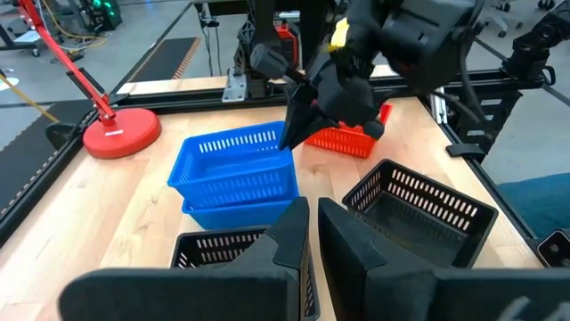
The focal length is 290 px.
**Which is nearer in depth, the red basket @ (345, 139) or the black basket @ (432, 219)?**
the black basket

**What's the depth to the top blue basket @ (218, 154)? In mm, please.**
448 mm

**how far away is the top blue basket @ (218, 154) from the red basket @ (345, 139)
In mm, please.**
211 mm

